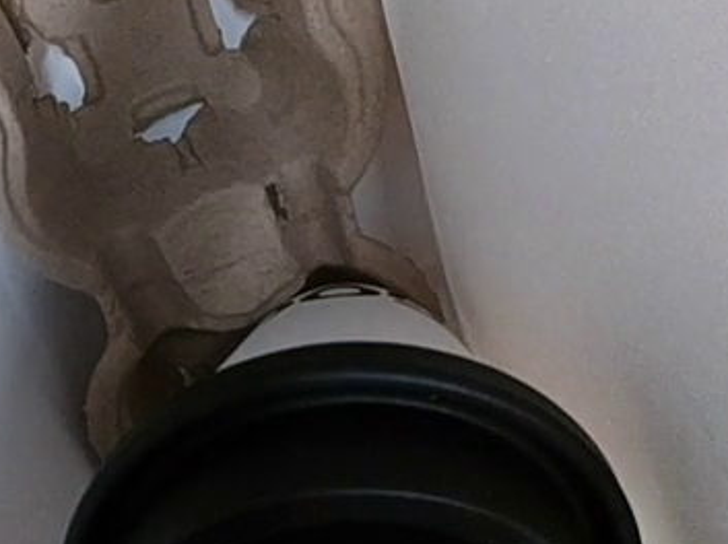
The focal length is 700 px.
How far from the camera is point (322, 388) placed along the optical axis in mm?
80

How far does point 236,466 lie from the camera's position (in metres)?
0.076

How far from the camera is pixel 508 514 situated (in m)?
0.071

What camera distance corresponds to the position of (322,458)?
0.073 m

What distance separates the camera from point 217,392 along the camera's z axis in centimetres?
8.2

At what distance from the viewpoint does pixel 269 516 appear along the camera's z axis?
69 mm

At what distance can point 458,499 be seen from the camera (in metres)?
0.070

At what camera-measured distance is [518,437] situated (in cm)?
8.1
